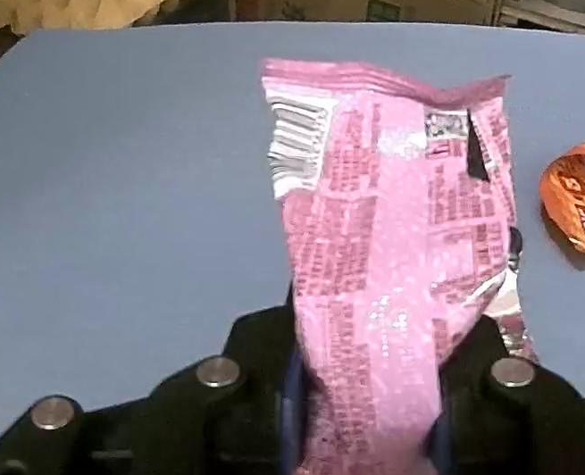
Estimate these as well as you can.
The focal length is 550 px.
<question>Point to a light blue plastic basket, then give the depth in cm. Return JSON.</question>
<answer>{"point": null, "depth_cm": null}</answer>
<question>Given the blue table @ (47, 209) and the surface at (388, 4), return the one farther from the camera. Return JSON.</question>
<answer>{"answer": "surface at (388, 4)"}</answer>
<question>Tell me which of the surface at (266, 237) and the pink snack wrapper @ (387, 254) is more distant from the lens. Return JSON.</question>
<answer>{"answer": "surface at (266, 237)"}</answer>
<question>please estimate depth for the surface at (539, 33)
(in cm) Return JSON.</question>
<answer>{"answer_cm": 37.6}</answer>
